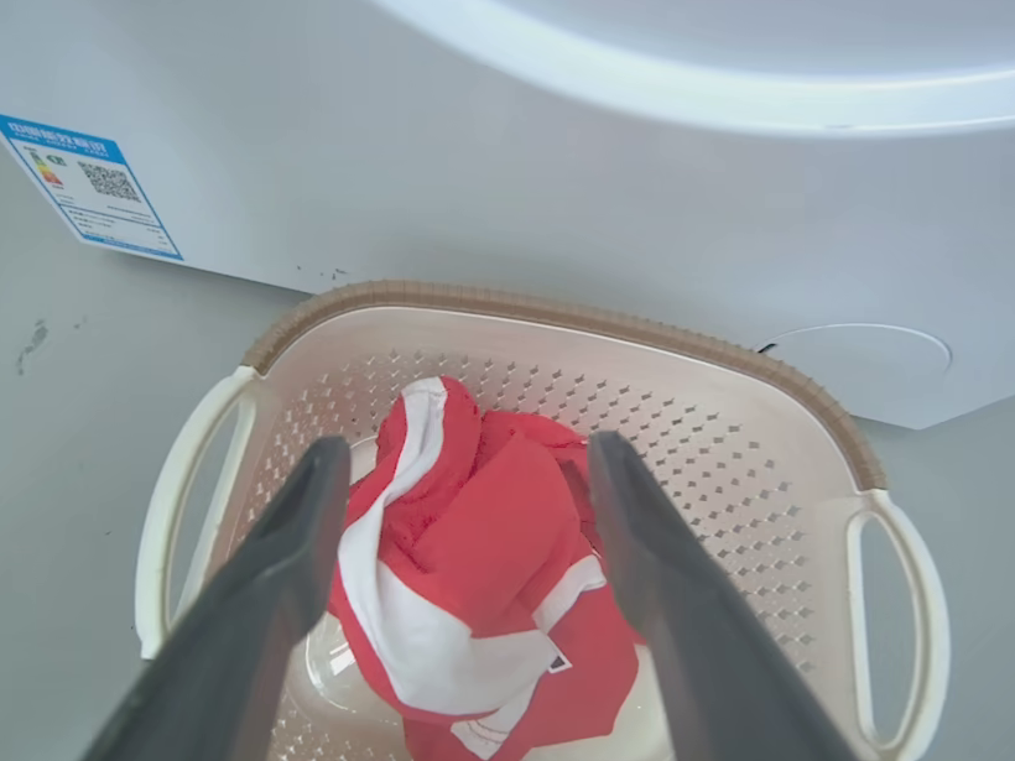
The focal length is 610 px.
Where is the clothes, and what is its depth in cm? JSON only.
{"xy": [475, 592], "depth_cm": 24.8}
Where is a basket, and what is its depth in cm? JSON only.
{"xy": [810, 420], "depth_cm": 29.8}
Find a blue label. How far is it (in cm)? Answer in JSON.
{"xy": [86, 183], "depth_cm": 34.3}
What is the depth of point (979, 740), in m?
0.391
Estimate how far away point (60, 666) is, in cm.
35.0
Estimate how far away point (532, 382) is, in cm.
34.1
